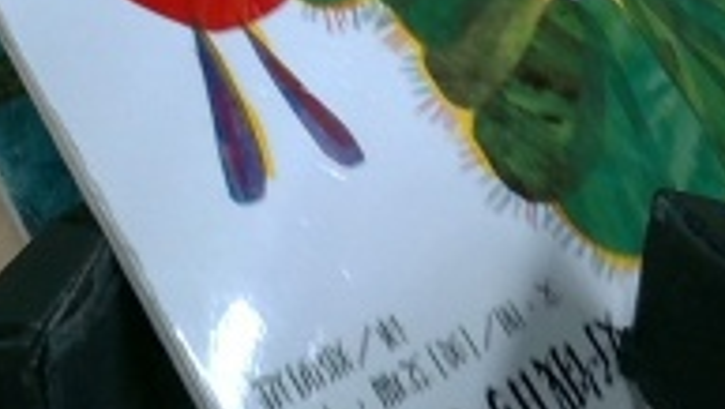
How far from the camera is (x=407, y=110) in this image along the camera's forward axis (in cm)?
10.3

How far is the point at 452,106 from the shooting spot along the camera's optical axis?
0.11 metres

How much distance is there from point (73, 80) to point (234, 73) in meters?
0.02

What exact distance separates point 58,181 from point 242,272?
4.6cm

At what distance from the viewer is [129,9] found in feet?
0.31

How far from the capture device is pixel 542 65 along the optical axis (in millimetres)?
119

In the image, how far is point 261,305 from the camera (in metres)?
0.09

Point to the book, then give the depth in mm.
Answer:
[448,196], 100 mm

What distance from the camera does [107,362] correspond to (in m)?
0.08

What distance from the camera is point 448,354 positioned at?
9.1 cm

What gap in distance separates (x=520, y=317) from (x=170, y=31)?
5.3 cm

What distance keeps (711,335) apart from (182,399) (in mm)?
63

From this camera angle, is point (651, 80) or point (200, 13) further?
point (651, 80)

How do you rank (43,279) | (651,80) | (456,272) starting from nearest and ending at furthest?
(43,279), (456,272), (651,80)

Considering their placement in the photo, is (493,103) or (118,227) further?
(493,103)

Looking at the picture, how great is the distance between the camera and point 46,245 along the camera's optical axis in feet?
0.27

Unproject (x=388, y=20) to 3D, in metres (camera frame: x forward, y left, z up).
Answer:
(0.109, -0.003, 0.024)

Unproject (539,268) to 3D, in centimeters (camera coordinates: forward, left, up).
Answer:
(10.1, -2.2, -0.8)
